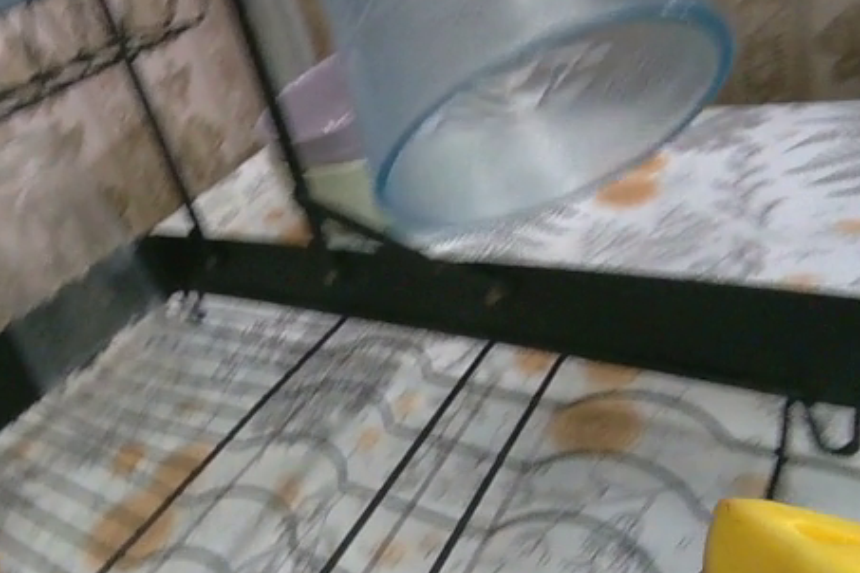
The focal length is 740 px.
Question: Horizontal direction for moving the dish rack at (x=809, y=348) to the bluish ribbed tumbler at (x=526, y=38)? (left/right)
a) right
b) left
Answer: b

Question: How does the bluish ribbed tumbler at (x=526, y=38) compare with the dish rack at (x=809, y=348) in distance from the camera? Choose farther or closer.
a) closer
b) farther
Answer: a

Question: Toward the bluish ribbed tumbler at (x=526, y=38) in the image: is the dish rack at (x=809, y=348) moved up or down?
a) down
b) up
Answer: b

